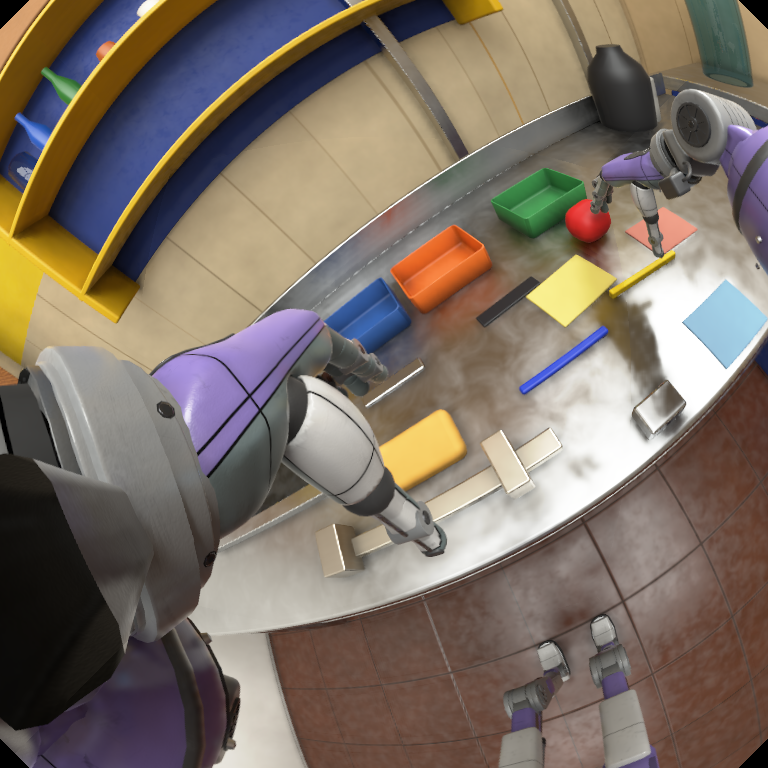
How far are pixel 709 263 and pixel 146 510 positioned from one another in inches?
23.88

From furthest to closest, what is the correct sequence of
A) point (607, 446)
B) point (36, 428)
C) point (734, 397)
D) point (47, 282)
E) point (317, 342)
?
point (47, 282) > point (734, 397) > point (607, 446) > point (317, 342) > point (36, 428)

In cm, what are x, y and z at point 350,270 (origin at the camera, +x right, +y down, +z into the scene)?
(-8.3, -28.1, 74.2)

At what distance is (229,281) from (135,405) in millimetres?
1233

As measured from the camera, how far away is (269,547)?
496mm

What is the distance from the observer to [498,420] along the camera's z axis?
1.257 feet

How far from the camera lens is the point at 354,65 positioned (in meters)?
0.624

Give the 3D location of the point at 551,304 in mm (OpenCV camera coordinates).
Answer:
(245, -116, 406)

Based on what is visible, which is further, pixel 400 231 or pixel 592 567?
pixel 592 567

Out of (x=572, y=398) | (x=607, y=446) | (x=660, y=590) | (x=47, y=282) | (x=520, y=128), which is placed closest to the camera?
(x=607, y=446)

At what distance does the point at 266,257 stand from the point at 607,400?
113.4cm

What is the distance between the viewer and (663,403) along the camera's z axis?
0.806 ft

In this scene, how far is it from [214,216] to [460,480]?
1098 millimetres

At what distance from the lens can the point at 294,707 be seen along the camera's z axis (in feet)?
3.254

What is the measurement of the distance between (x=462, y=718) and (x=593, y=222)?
155.7 centimetres

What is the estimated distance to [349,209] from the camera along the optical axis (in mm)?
1014

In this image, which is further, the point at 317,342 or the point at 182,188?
the point at 182,188

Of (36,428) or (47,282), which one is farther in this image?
(47,282)

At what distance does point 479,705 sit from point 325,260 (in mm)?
1570

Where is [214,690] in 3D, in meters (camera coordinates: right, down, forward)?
(-0.060, 0.108, 0.061)

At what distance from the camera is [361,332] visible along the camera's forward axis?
62.2 cm

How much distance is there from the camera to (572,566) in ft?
2.704

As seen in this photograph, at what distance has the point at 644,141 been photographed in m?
0.414
